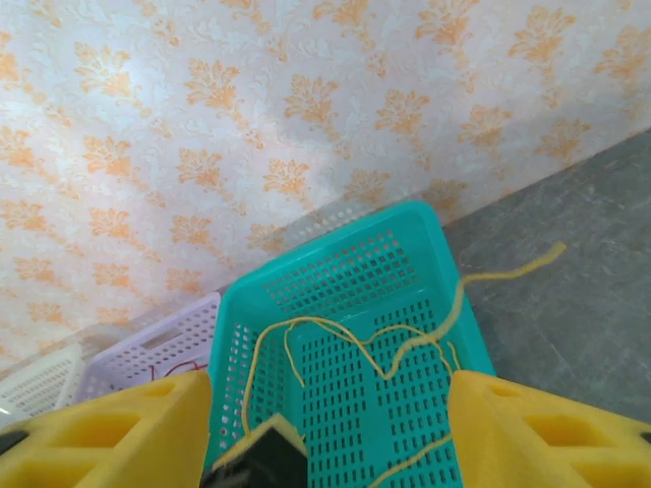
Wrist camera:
| the teal basket located at [380, 271] sideways distance from gripper | 6 centimetres right |
| the teal basket located at [380, 271] offset from the jaw tips along pointing direction | 32 centimetres |
